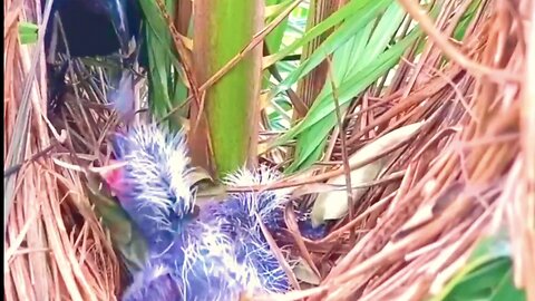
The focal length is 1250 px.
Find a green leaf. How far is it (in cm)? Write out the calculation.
Pixel: (346, 94)
Endpoints: (289, 168), (417, 30)
Size in the image = √((417 − 289)² + (168 − 30)²) = 188 px
True size ≈ 8.0 cm
Distance = focal length × true size ÷ size in the image = 1250 × 8.0 ÷ 188 = 53.2 cm
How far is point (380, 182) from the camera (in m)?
0.509
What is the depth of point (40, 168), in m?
0.533
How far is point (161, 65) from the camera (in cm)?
53.2
